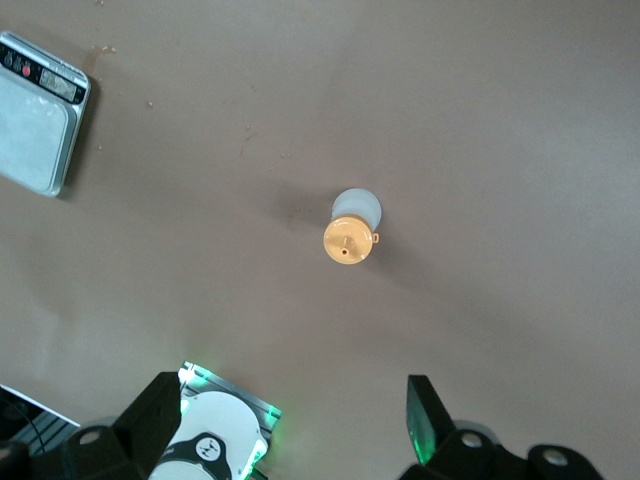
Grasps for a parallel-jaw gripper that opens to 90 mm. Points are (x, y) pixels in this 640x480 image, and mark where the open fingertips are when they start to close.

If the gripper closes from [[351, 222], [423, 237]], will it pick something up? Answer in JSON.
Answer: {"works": false, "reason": "finger_hits_object"}

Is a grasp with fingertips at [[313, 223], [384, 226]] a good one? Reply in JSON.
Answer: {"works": true}

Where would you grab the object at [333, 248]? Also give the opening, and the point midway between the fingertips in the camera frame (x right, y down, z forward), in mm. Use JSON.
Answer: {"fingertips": [[316, 227], [380, 247]], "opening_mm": 73, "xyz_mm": [29, -5, 426]}

